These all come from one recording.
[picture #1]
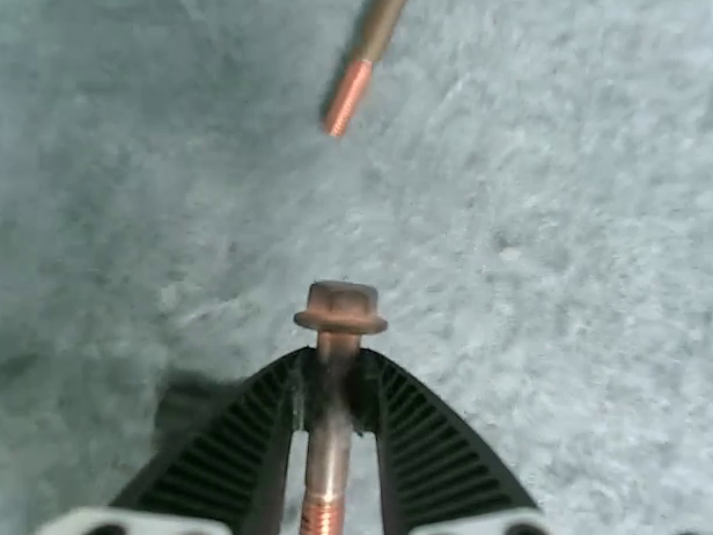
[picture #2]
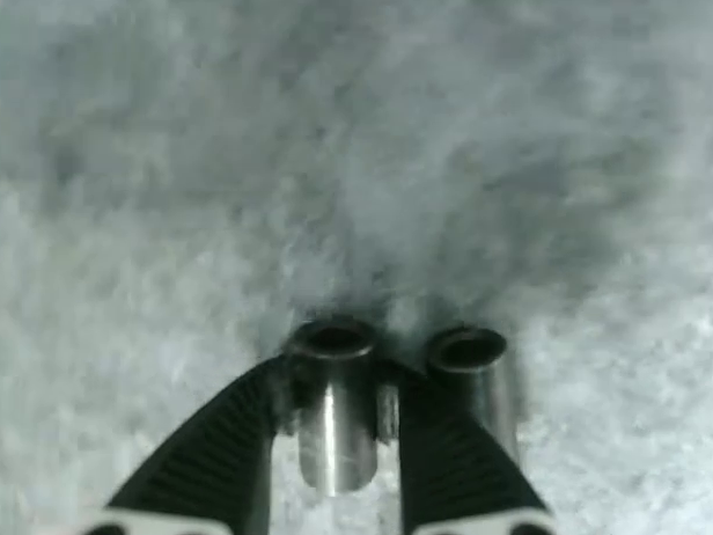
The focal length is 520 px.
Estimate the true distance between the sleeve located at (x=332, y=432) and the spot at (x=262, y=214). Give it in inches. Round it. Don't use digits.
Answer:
two inches
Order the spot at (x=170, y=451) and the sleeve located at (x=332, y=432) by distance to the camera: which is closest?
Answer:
the spot at (x=170, y=451)
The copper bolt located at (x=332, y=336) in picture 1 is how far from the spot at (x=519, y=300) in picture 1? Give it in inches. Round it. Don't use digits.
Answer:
four inches
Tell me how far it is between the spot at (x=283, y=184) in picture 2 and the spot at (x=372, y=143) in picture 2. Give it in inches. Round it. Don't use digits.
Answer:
one inch
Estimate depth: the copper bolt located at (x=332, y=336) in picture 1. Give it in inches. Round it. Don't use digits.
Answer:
five inches
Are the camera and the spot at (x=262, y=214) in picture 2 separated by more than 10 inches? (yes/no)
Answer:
no
